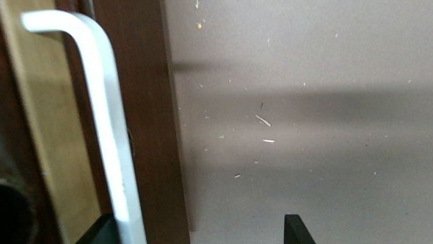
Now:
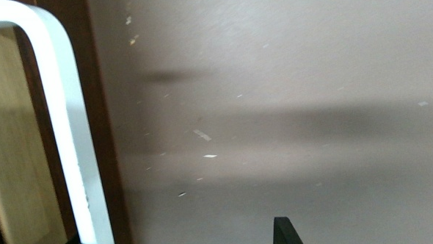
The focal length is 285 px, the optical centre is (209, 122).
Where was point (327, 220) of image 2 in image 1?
[380, 207]
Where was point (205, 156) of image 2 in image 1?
[263, 140]
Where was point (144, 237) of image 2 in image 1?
[196, 213]
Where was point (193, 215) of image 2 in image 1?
[246, 196]
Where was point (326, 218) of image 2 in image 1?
[379, 205]
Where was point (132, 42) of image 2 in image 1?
[199, 26]
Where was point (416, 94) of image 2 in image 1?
out of view
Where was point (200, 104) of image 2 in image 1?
[264, 90]
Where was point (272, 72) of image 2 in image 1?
[340, 61]
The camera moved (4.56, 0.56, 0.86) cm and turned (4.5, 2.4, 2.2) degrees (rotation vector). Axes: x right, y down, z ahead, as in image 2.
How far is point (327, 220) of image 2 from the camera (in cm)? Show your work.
Match in image 1: (380, 207)
Lens distortion: small
Without the rotation = (380, 207) rotated by (-4.5, -2.4, -2.2) degrees = (372, 223)
Disparity in x = 372 - 327 = 45 px
Pixels from centre = 372 - 209 = 163 px
Depth = (focal length * move right - pixels from centre * move ahead) / disparity = (285 * 4.56 - 163 * 0.86) / 45 = (1299.6 - 140.18) / 45 = 1159.42 / 45 = 25.8 cm
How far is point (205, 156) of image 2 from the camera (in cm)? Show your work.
Match in image 1: (263, 140)
Lens distortion: small
Without the rotation = (263, 140) rotated by (-4.5, -2.4, -2.2) degrees = (252, 161)
Disparity in x = 252 - 205 = 47 px
Pixels from centre = 252 - 209 = 43 px
Depth = (focal length * move right - pixels from centre * move ahead) / disparity = (285 * 4.56 - 43 * 0.86) / 47 = (1299.6 - 36.98) / 47 = 1262.62 / 47 = 26.9 cm
